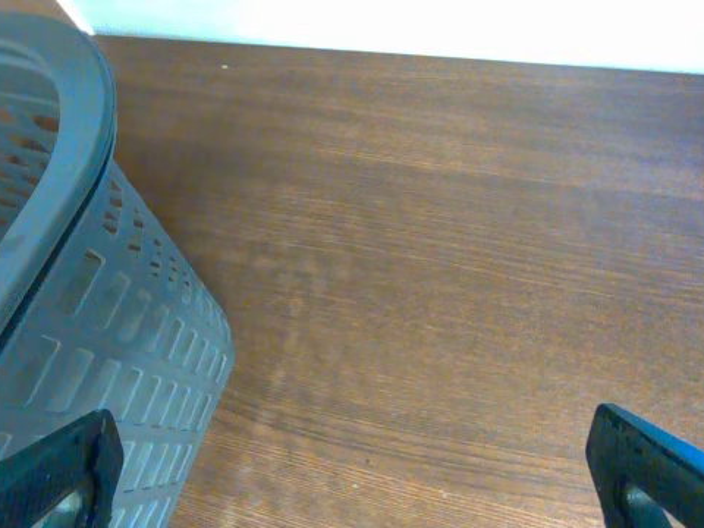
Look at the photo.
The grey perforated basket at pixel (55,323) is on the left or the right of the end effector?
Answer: left
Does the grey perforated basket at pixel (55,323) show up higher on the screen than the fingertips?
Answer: yes
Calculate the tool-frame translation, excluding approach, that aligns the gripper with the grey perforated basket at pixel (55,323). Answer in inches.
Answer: 4.4 inches to the left and 0.9 inches down
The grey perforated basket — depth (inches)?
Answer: ~6.9 inches
